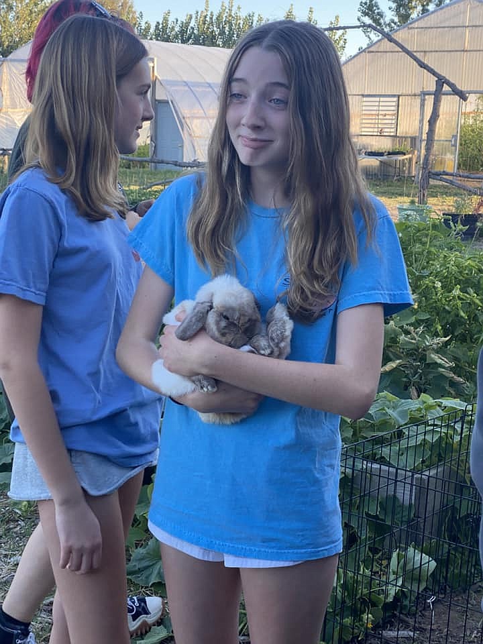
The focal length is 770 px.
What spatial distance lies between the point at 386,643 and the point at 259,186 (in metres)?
1.86

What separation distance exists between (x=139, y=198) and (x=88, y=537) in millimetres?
8866

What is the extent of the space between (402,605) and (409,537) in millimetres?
297

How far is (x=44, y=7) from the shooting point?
30375 mm

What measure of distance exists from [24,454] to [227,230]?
0.71 meters

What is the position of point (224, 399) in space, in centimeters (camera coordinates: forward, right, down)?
(154, -3, 15)

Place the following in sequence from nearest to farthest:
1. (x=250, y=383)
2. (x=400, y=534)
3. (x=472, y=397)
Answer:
1. (x=250, y=383)
2. (x=400, y=534)
3. (x=472, y=397)

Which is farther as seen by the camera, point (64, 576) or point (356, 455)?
point (356, 455)

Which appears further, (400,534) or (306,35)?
(400,534)

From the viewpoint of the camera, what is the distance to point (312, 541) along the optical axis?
1583 mm

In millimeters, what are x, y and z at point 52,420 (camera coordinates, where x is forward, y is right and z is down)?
(1692, -415, 217)

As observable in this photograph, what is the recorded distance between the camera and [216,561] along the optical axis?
1630mm

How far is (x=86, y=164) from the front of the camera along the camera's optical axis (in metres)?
1.84

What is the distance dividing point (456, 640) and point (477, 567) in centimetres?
39

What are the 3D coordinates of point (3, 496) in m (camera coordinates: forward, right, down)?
(3.96, -1.22, 0.89)

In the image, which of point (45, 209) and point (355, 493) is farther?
point (355, 493)

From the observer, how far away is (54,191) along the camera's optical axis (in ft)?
5.71

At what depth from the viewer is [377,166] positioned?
21.8 metres

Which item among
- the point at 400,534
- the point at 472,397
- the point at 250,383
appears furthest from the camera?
the point at 472,397

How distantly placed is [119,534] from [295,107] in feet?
3.46

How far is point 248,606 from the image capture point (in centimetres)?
161

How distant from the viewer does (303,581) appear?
62.6 inches

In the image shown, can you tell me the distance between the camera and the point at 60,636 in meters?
2.04
